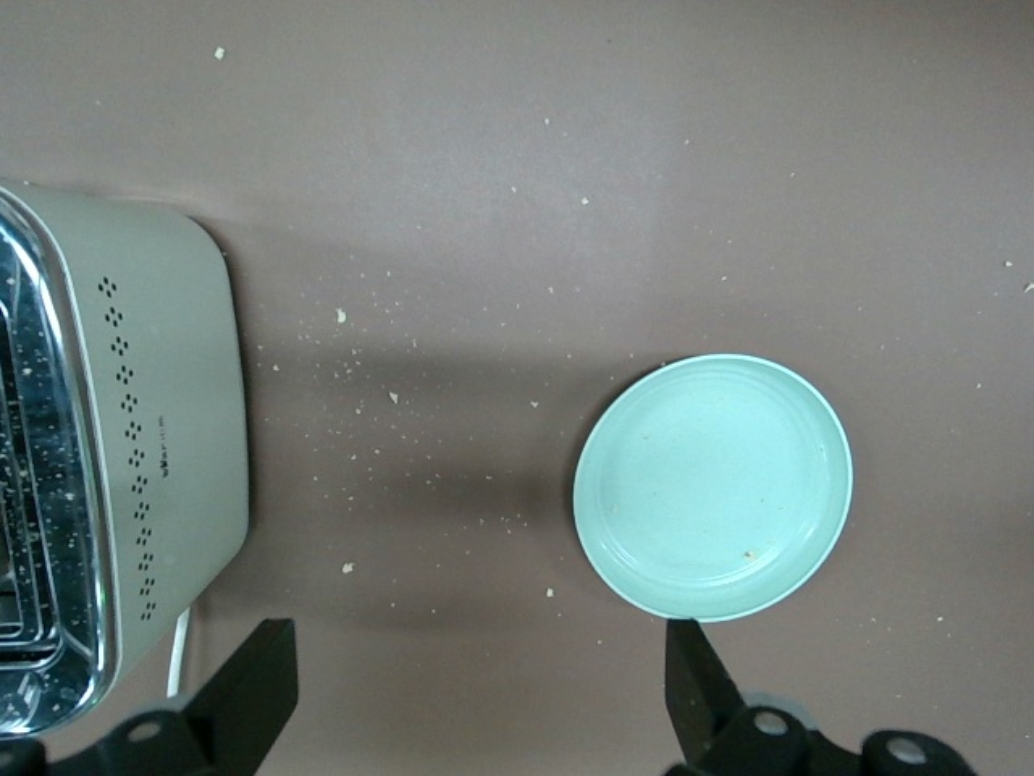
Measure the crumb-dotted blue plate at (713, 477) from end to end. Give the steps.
True span ≈ 20.2 cm
Endpoints: (574, 487), (850, 487)
Span in pixels = 850 - 574 = 276 px
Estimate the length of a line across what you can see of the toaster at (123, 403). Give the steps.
True span ≈ 23.4 cm
Endpoints: (123, 202), (123, 674)
Span in pixels = 674 - 202 = 472 px
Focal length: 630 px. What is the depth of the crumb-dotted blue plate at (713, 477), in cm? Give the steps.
Depth = focal length · true span / span in pixels = 630 · 20.2 / 276 = 46.1 cm
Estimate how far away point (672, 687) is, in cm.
13.9
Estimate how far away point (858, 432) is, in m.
0.46
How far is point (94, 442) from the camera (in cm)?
26.3
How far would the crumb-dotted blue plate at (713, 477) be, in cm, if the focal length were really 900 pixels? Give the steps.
Depth = focal length · true span / span in pixels = 900 · 20.2 / 276 = 65.9 cm
